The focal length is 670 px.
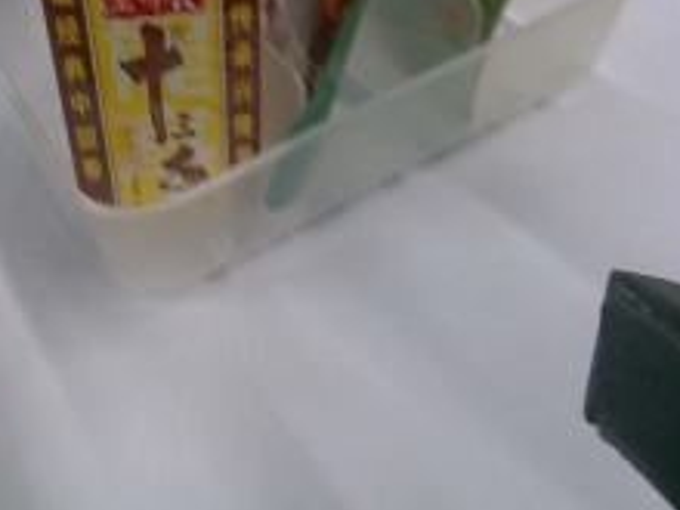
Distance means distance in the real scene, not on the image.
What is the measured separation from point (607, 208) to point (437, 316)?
0.251ft

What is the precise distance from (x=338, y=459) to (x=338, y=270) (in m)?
0.066

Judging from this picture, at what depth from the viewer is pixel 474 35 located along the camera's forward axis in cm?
23.0

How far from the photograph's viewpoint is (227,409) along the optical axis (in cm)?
19.6

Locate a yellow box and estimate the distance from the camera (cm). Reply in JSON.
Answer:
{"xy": [146, 38], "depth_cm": 17.9}

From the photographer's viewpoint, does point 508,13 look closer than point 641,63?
No

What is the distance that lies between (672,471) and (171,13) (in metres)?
0.154

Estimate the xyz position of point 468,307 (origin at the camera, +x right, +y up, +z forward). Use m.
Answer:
(0.039, -0.017, 0.221)

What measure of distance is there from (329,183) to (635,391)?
15.0 cm

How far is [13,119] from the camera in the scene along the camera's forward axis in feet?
0.931

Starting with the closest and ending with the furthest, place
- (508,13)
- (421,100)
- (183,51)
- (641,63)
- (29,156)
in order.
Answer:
(183,51)
(421,100)
(29,156)
(641,63)
(508,13)

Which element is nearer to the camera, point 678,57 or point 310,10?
point 310,10

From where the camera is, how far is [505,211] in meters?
0.248

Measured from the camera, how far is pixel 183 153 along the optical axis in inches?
8.00

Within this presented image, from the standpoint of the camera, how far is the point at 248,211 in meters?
0.208

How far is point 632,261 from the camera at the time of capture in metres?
0.234

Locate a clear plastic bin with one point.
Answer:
[196, 242]

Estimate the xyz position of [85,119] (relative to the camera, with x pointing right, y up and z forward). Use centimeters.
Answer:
(-7.5, 4.0, 18.9)

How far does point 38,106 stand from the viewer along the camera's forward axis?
0.272 meters
